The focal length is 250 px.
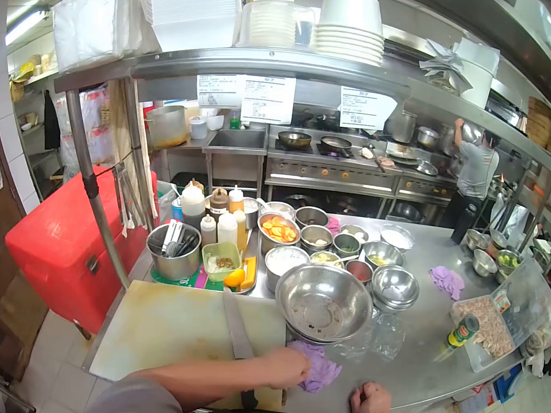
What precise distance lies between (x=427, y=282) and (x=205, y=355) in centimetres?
85.0

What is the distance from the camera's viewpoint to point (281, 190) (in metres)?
2.250

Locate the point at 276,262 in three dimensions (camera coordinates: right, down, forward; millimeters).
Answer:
(5, 177, 790)

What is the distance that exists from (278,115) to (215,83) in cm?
11.0

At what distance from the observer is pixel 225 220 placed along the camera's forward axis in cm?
78.8

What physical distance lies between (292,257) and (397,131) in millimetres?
2013

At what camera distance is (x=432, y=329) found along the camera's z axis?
2.158 ft

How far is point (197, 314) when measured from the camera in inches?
23.70

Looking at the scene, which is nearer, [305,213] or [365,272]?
[365,272]

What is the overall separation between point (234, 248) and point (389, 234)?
2.055 ft

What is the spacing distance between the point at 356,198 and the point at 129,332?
2208mm

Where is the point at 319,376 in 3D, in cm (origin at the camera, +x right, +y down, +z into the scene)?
(12.2, 40.2, 49.5)

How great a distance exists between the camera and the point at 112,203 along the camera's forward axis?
842mm

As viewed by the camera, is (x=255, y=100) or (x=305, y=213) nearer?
(x=255, y=100)

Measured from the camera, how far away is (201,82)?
1.145 ft

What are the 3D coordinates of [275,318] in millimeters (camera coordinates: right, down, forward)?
(8, 309, 646)

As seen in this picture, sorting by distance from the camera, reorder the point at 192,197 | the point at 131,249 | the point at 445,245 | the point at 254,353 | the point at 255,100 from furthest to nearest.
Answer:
the point at 445,245, the point at 131,249, the point at 192,197, the point at 254,353, the point at 255,100

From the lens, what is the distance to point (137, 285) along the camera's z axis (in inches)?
25.76

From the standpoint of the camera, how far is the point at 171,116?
5.475 feet

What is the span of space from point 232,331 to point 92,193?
1.619 feet

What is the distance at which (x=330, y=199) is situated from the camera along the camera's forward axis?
8.117 ft

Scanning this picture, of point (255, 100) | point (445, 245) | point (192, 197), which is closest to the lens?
point (255, 100)

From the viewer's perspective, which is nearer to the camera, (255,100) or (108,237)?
(255,100)
